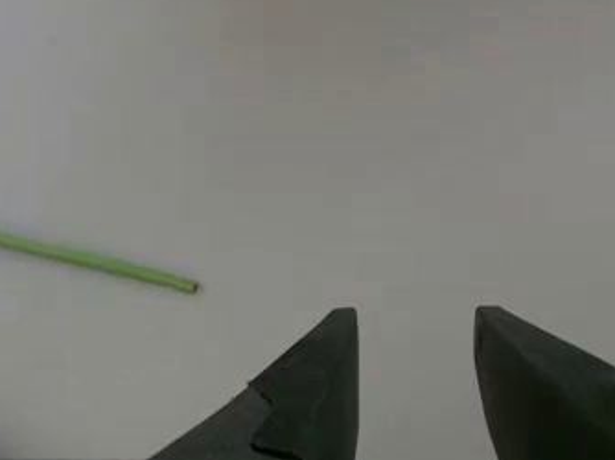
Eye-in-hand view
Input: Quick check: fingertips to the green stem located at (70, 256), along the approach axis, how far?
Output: 0.11 meters
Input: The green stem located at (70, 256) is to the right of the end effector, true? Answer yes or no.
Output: no
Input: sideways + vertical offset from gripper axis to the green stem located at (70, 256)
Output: left by 0.12 meters; down by 0.03 meters
